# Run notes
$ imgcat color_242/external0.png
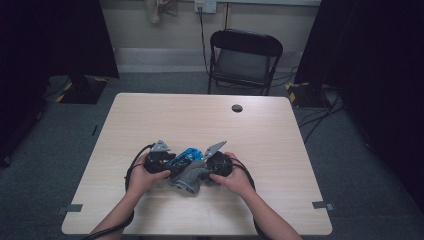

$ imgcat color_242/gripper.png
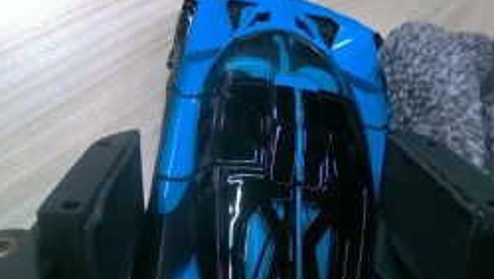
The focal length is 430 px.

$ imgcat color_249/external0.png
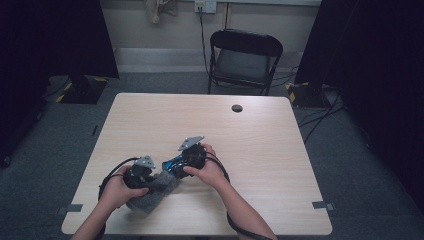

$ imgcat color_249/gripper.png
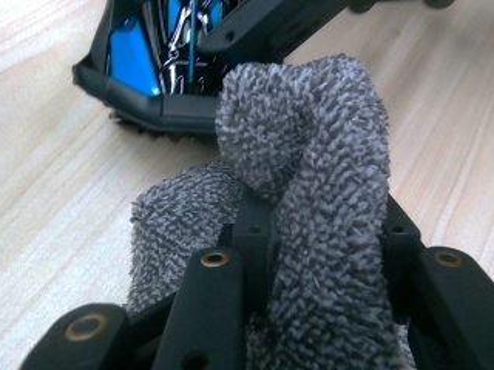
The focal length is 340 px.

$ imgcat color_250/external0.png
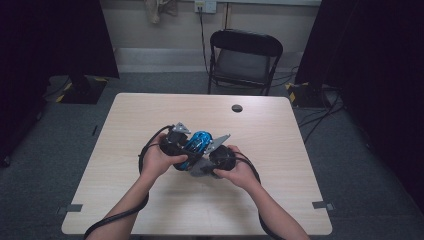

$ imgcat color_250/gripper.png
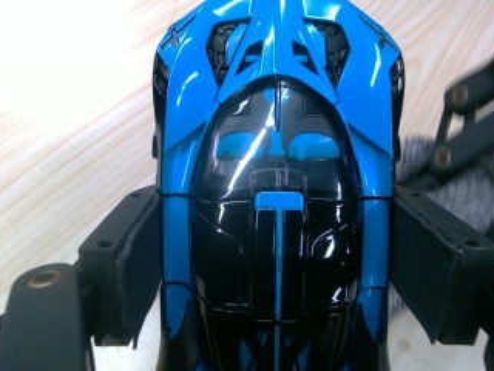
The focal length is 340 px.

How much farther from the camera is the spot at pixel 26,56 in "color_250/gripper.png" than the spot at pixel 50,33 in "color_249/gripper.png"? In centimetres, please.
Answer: 8.3 centimeters
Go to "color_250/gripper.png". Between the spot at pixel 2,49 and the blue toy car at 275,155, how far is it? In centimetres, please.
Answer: about 24.8 centimeters
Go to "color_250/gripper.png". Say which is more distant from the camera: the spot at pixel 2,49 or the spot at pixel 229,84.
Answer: the spot at pixel 2,49
